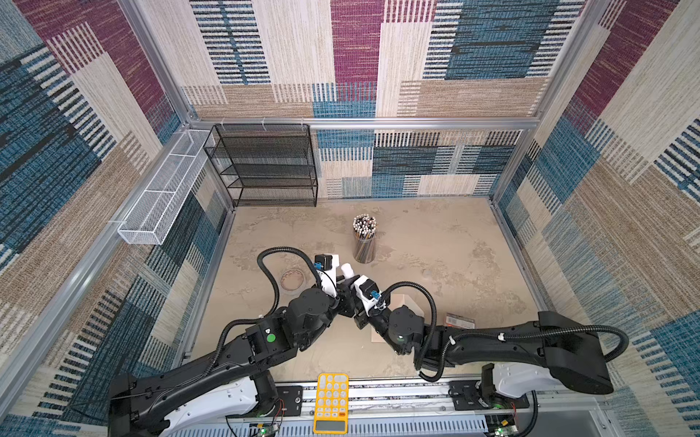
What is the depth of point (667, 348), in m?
0.591
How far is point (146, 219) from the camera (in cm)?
71.5
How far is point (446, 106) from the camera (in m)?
0.935
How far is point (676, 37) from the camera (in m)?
0.553
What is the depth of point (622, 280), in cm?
68.0
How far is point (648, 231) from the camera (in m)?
0.617
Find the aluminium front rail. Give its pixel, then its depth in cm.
(396, 404), 74.9 cm
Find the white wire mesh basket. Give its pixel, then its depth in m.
(148, 221), 0.713 m
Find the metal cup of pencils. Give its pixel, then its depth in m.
(364, 225), 0.892 m
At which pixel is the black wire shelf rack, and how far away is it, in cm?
(259, 165), 111.5 cm
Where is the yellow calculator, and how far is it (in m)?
(332, 394), 0.748 m
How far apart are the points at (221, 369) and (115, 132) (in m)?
0.623
